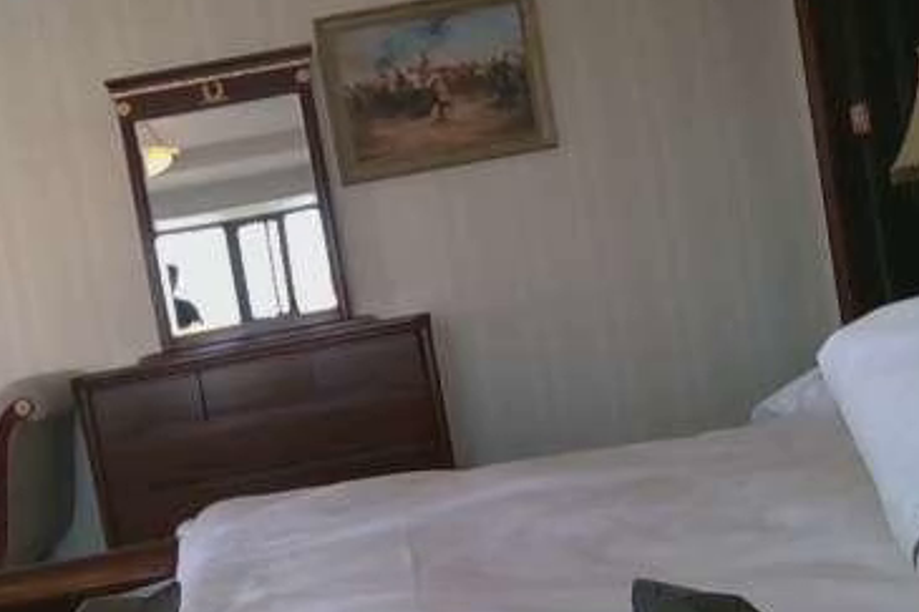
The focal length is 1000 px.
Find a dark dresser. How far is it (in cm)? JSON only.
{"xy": [190, 429], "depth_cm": 318.7}
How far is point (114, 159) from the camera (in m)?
3.616
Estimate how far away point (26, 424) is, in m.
2.957
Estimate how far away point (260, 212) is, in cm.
360.5
